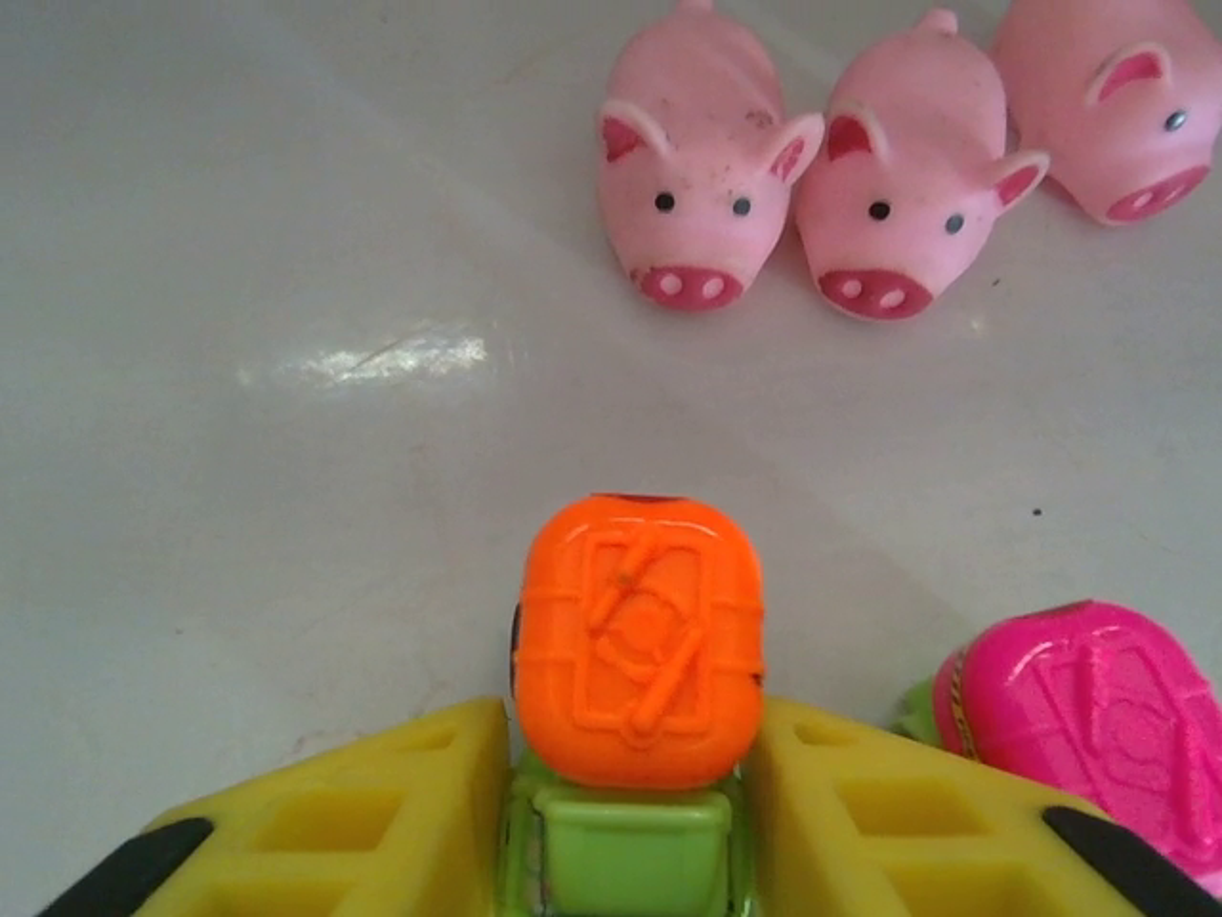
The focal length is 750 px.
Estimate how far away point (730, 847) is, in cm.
7.6
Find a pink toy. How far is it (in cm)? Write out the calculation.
Location: (701, 157)
Edges: (600, 115), (789, 197)
Size in pixels = sqrt((789 - 600)^2 + (197 - 115)^2) = 206 px
Real size: about 3.1 cm
Depth = focal length * real size / size in pixels = 750 * 3.1 / 206 = 11.3 cm
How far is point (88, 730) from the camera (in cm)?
10.0
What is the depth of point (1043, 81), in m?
0.13
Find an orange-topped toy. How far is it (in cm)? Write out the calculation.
Location: (638, 644)
Edges: (633, 787), (645, 497)
Size in pixels = sqrt((645 - 633)^2 + (787 - 497)^2) = 290 px
Real size: about 2.8 cm
Depth = focal length * real size / size in pixels = 750 * 2.8 / 290 = 7.2 cm
